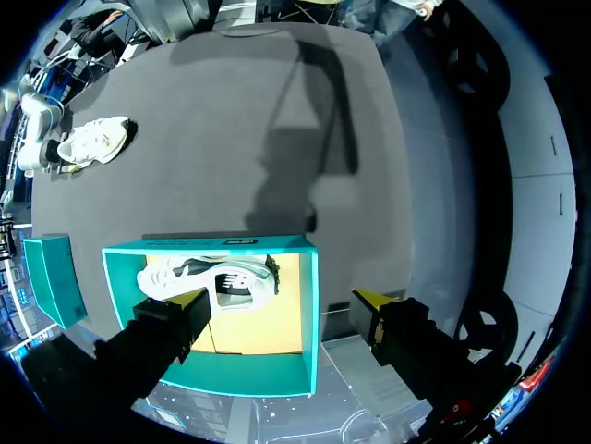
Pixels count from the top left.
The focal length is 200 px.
Operator: Give the 3D distance separating the box @ x=208, y=278 and the spot at pixel x=239, y=56. Use inches. Reply in plain English.
Robot: The real-world distance between the box @ x=208, y=278 and the spot at pixel x=239, y=56 is approximately 20.1 inches.
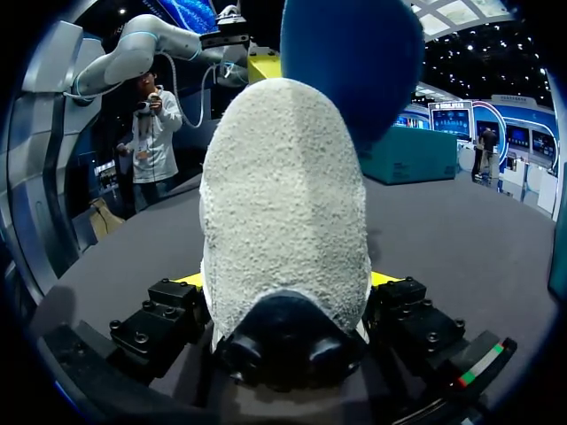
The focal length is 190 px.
Operator: Give the 3D distance separating the spot at pixel x=433, y=235 and the spot at pixel x=363, y=171. Use inches. Reply in plain English.
Robot: The real-world distance between the spot at pixel x=433, y=235 and the spot at pixel x=363, y=171 is approximately 14.0 inches.
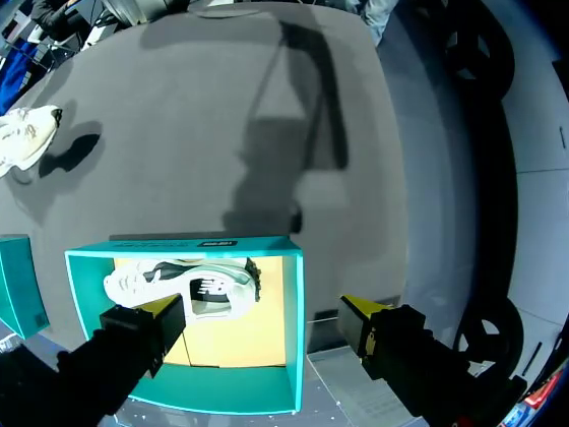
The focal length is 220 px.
Operator: Give the 3D distance separating the spot at pixel x=180, y=195 and the shoe @ x=182, y=284. Use inches. Reply in plain English.
Robot: The real-world distance between the spot at pixel x=180, y=195 and the shoe @ x=182, y=284 is approximately 6.7 inches.
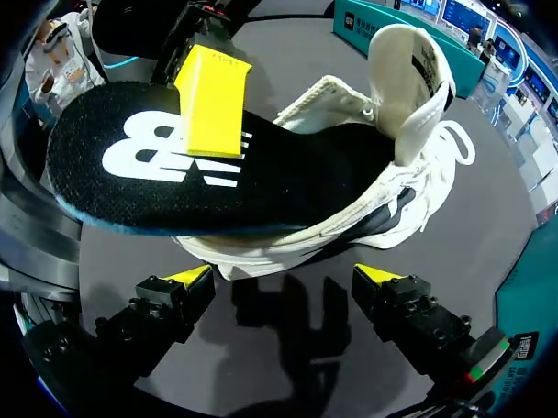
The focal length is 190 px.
Operator: Give the 3D distance separating the insole @ x=262, y=185 and the shoe @ x=352, y=222. Use inches. Reply in plain English.
Robot: The real-world distance between the insole @ x=262, y=185 and the shoe @ x=352, y=222 is approximately 1.8 inches.
